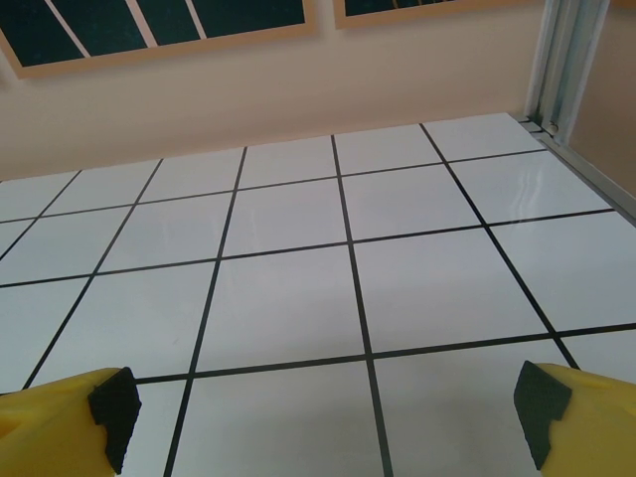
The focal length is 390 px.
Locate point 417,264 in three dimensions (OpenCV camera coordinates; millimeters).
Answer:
(68, 15, 265)

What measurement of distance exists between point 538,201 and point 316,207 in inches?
6.91

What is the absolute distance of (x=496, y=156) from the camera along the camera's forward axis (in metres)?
0.364

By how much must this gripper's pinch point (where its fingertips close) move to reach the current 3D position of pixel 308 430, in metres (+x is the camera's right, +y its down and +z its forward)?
(-0.006, 0.055, 0.093)

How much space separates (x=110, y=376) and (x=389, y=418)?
0.459 feet

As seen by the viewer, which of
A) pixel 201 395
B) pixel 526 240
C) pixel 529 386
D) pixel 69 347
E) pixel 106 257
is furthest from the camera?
pixel 106 257

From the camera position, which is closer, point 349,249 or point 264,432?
point 264,432

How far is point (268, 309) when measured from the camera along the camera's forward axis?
0.823ft

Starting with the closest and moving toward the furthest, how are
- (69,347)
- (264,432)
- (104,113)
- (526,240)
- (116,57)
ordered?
(264,432) < (69,347) < (526,240) < (116,57) < (104,113)

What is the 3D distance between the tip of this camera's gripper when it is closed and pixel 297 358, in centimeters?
13.1

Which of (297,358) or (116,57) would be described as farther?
(116,57)

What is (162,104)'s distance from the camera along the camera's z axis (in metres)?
0.448

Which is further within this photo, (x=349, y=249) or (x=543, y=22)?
(x=543, y=22)

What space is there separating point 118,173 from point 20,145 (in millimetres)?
142

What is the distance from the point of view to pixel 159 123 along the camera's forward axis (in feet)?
1.508

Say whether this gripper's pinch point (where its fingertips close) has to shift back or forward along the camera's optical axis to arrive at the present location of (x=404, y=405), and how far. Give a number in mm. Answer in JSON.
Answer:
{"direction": "forward", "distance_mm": 97}

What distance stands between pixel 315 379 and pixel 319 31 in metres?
0.360

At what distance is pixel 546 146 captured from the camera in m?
0.374

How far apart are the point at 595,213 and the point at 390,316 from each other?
0.179 meters

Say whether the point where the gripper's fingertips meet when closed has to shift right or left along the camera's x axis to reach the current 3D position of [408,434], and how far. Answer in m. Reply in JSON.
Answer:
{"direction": "right", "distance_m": 0.040}

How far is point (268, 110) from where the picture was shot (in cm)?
45.8

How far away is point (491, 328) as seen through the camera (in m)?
0.218

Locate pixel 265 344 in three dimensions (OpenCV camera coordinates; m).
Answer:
(-0.030, 0.059, 0.230)

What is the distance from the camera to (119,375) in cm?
8.7

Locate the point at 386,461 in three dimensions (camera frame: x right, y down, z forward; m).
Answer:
(0.030, 0.096, 0.171)

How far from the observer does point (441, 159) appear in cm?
37.3

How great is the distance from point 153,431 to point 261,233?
0.164m
